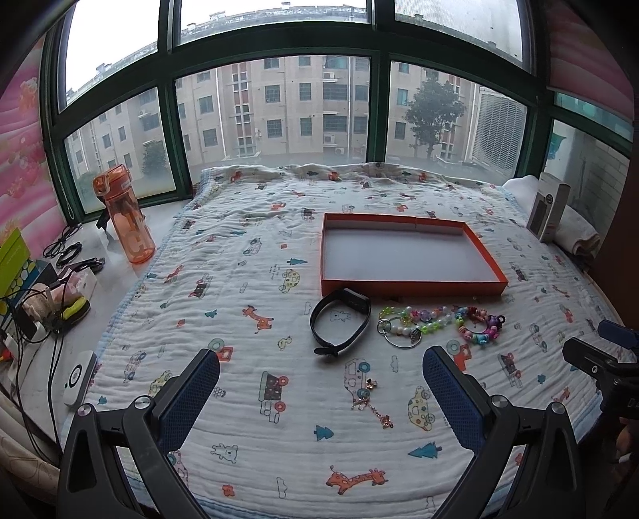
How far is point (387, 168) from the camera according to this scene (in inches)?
25.23

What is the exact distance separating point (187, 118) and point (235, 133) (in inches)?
6.61

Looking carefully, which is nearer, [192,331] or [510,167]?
[192,331]

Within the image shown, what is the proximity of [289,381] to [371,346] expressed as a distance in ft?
0.33

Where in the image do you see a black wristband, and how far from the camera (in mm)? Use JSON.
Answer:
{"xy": [340, 325], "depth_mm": 296}

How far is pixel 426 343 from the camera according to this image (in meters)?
0.27

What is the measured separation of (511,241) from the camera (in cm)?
45.1

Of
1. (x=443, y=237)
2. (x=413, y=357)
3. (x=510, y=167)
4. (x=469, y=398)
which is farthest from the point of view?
(x=510, y=167)

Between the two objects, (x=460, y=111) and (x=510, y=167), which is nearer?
(x=460, y=111)

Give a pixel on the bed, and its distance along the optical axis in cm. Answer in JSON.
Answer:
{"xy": [247, 224], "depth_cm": 48.8}

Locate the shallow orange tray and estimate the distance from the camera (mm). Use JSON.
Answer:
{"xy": [407, 287], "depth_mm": 317}

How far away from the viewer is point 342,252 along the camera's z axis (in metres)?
0.41

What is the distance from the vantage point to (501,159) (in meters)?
0.64

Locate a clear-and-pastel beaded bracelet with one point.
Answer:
(411, 319)

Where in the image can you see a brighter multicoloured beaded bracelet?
(481, 327)

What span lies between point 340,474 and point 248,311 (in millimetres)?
228

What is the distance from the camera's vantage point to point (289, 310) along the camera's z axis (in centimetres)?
31.6

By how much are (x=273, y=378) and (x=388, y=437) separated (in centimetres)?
13.3

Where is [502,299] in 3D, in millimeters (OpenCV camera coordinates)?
(295, 35, 316)

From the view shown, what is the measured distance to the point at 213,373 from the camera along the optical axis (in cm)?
9.9

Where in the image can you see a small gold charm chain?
[385,420]

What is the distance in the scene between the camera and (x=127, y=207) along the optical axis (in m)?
0.36

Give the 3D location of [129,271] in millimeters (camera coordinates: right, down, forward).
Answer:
(-403, -14, 403)
